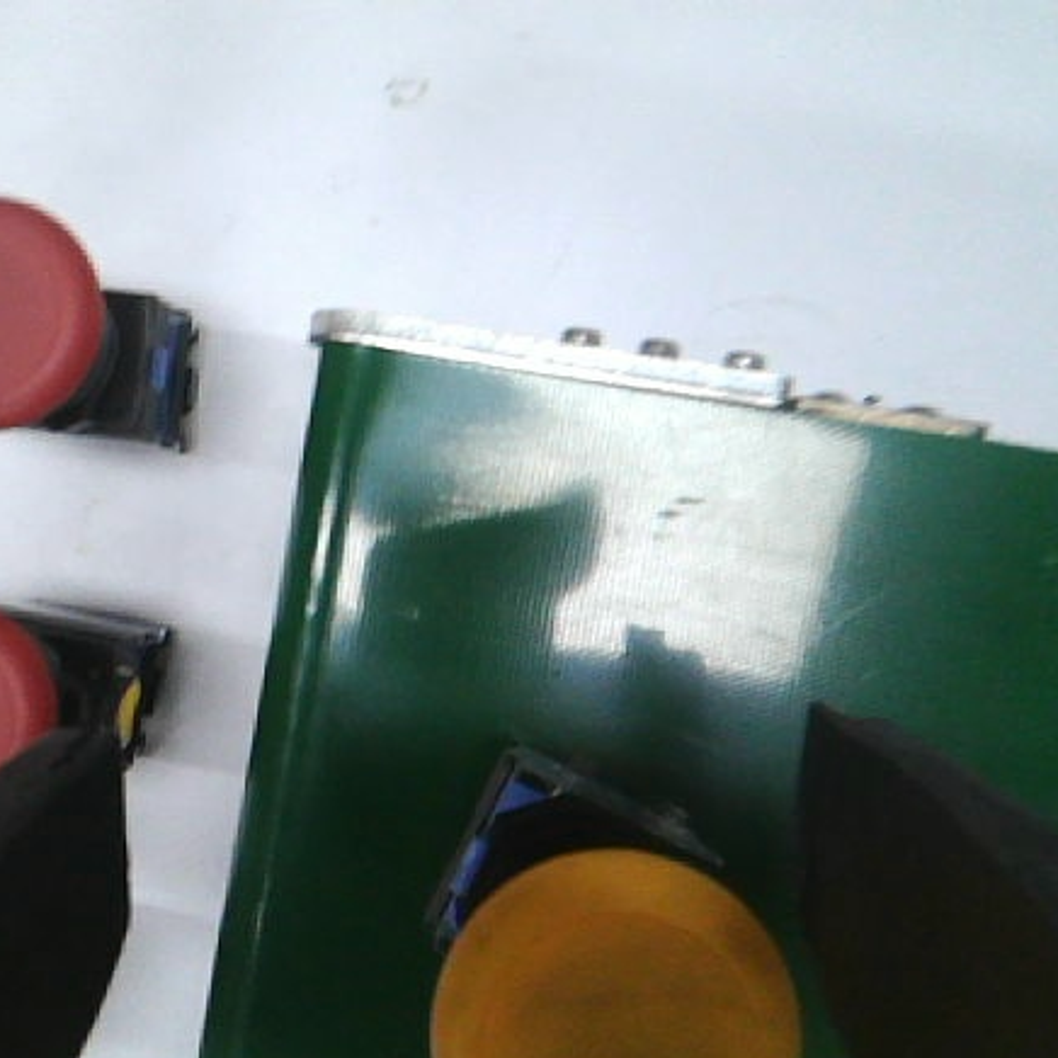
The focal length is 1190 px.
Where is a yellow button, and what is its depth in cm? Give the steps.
Position in the image: (615, 1020)
Edges: (435, 1007), (797, 1007)
Span in the image = 797 − 435 = 362 px
Real span ≈ 3.7 cm
Distance from the camera = focal length × real span / span in the image = 1190 × 3.7 / 362 = 12.2 cm
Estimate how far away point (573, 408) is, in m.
0.196
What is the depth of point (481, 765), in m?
0.196
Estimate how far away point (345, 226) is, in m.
0.272
